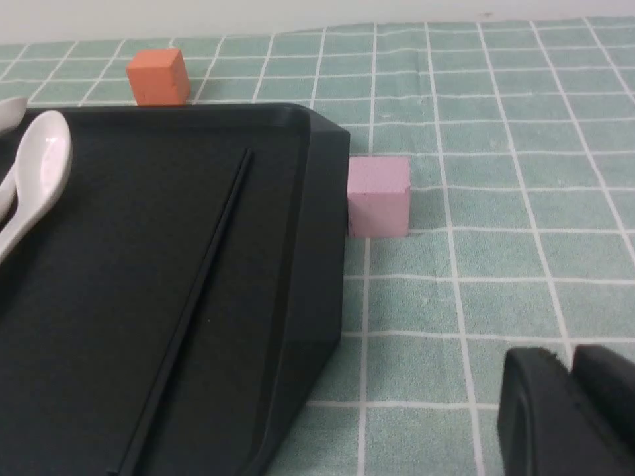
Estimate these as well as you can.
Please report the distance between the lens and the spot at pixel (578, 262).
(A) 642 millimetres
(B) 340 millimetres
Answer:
B
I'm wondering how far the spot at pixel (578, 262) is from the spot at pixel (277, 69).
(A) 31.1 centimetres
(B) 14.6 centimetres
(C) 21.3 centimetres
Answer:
A
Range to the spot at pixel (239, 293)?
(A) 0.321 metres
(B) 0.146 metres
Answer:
A
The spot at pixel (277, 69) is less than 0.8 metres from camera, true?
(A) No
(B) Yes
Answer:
B
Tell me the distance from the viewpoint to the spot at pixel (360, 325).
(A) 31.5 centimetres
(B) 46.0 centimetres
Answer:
A
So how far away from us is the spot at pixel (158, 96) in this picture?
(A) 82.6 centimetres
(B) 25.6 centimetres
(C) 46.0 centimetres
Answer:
C
